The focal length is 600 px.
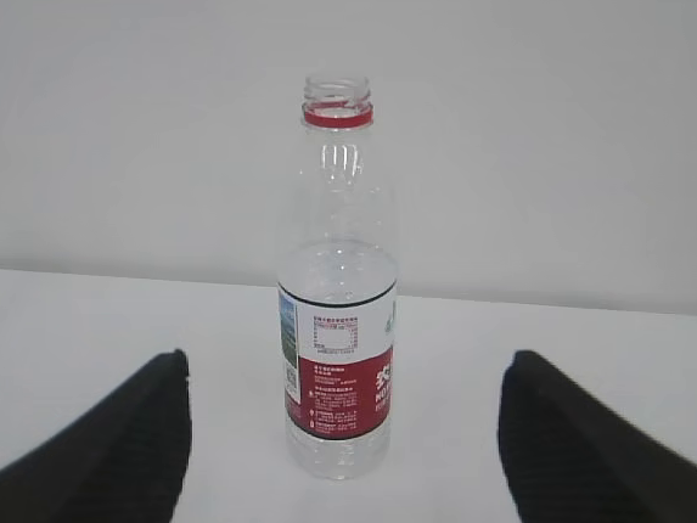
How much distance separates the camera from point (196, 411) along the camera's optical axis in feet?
1.286

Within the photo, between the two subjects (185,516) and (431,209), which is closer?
(185,516)

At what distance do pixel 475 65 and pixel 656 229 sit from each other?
0.194m

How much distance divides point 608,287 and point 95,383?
15.93 inches

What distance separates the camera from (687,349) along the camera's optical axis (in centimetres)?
44.4

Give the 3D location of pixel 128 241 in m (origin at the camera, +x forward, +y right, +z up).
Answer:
(0.534, -0.197, 0.018)

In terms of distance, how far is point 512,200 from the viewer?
46.9 centimetres

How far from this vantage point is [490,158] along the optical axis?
0.452 m

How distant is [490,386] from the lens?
41.3 centimetres

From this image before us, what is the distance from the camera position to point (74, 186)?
51.0 centimetres

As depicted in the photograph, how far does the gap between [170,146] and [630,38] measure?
0.344 meters

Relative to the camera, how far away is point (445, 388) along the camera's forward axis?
1.347 ft

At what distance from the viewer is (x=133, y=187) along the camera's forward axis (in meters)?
0.504

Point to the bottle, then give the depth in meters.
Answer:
(338, 294), 0.282 meters

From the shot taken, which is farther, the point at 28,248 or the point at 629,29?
the point at 28,248

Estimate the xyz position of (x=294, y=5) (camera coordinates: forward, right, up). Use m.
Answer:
(0.406, -0.037, 0.175)

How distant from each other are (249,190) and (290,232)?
21.9 centimetres
